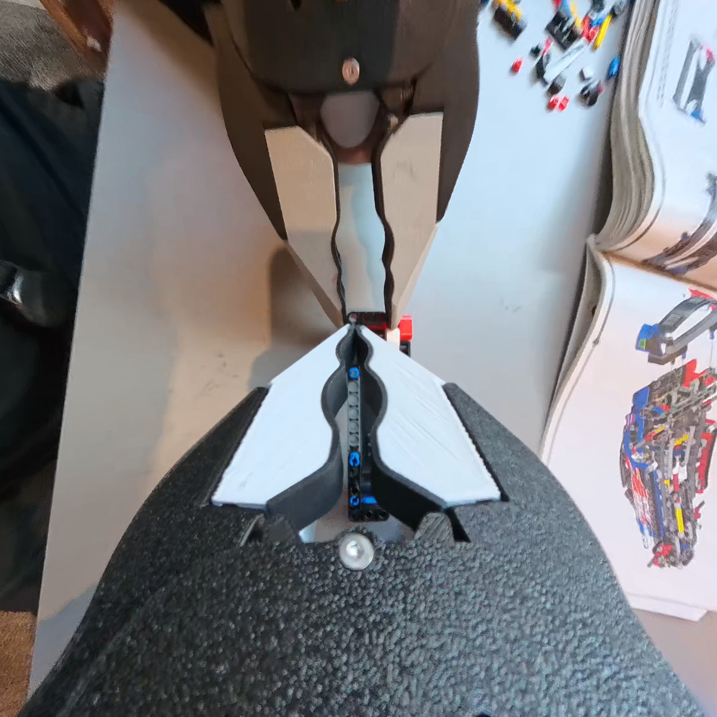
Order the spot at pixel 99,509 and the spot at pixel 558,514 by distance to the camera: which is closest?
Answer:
The spot at pixel 558,514 is nearer.
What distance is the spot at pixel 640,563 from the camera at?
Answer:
Estimated at 0.236 m.
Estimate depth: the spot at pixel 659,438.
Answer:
Approximately 0.234 m.
